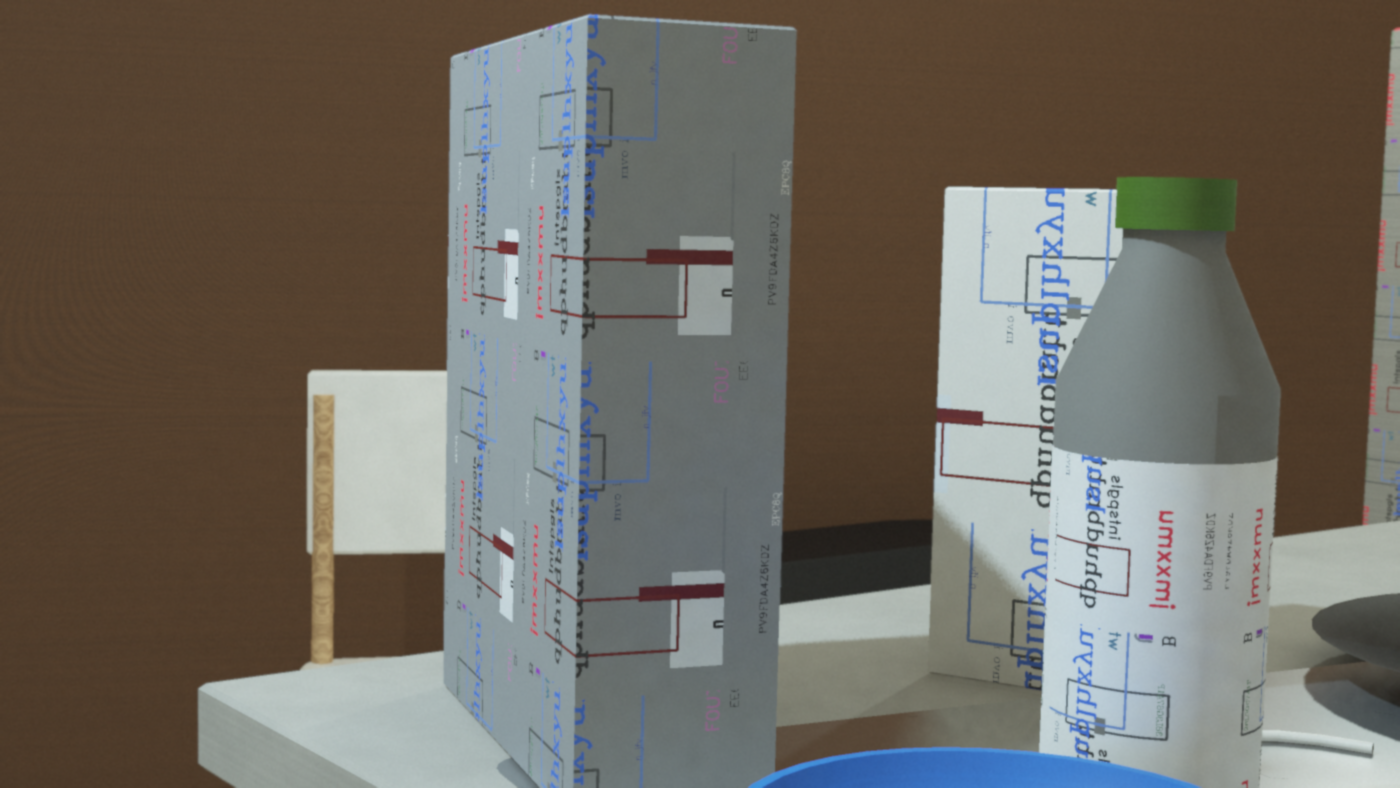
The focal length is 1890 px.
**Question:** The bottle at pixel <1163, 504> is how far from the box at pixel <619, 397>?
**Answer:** ~14.1 centimeters

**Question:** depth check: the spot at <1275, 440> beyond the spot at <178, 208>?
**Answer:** No

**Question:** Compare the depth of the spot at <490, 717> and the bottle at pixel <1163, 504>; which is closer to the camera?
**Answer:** That's the bottle at pixel <1163, 504>.

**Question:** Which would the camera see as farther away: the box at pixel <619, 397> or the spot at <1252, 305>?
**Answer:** It's the spot at <1252, 305>.

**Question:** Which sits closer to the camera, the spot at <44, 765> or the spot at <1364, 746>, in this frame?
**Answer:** Going with the spot at <1364, 746>.

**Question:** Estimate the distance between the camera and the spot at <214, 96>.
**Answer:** Around 309.4 centimeters.

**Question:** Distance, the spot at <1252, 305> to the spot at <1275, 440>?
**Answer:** About 321.7 centimeters.

